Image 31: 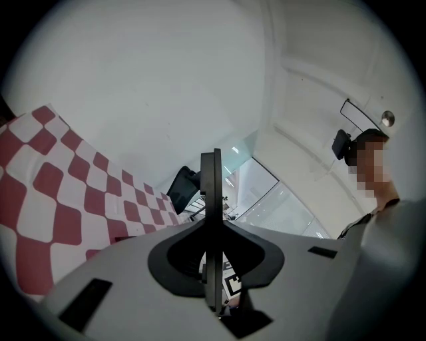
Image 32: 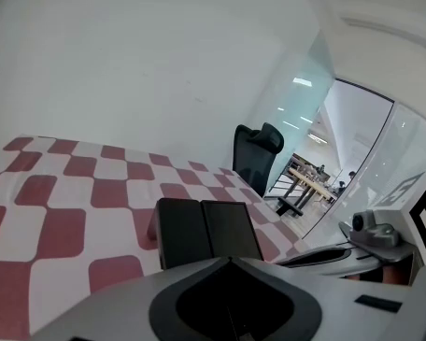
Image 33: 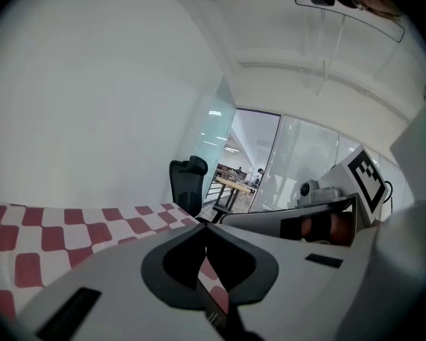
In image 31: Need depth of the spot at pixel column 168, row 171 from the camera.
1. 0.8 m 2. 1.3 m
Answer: 2.
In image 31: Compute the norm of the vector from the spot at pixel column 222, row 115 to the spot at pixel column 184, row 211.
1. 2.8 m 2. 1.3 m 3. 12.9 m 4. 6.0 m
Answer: 1.
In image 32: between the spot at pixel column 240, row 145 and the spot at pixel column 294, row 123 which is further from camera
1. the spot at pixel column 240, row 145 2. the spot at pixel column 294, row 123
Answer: 2.
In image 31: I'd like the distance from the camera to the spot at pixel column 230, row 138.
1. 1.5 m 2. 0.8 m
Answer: 1.
